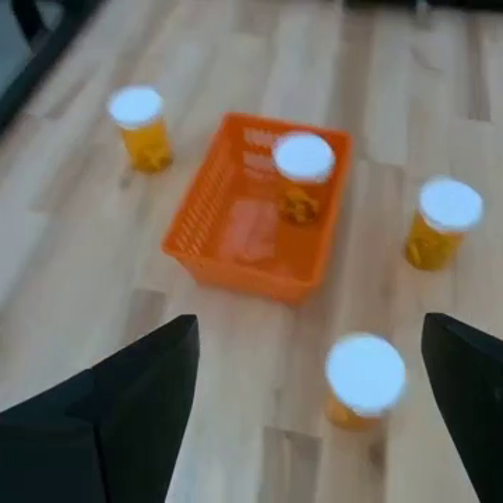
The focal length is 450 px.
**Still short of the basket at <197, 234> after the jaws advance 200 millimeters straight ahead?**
yes

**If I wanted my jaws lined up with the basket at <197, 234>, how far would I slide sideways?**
left 0.072 meters

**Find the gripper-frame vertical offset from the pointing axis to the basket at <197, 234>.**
down 0.052 meters

